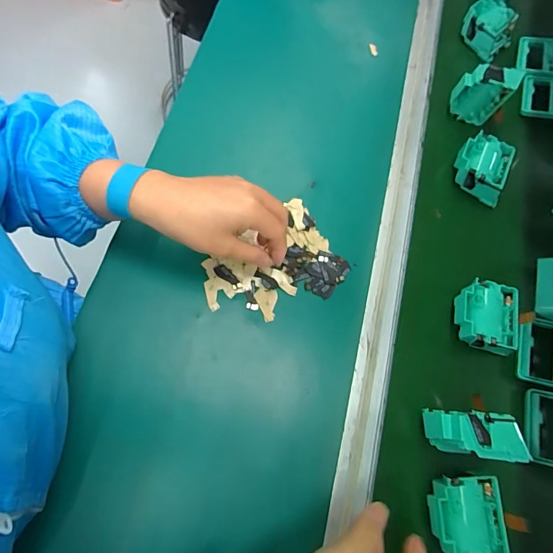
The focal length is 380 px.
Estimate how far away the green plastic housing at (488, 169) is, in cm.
52.1
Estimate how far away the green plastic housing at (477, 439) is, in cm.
38.0
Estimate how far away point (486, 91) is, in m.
0.527
